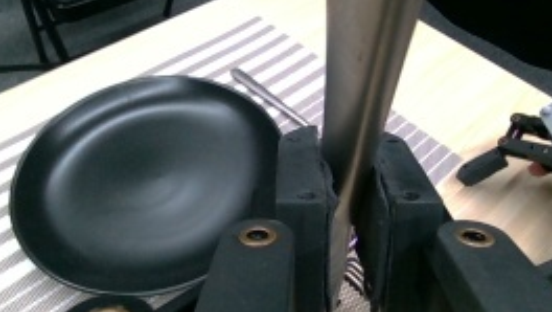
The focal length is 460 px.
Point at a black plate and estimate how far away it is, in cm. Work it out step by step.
Location: (145, 168)
Opposite edges: (62, 282), (213, 83)
Span in the image = √((213 - 62)² + (282 - 83)²) = 250 px
Actual span ≈ 20.2 cm
Distance from the camera = focal length · actual span / span in the image = 460 · 20.2 / 250 = 37.2 cm
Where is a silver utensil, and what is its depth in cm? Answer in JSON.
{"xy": [237, 74], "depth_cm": 46.0}
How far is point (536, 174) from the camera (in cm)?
38.0
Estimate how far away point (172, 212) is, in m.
0.352
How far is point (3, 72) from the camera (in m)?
1.350
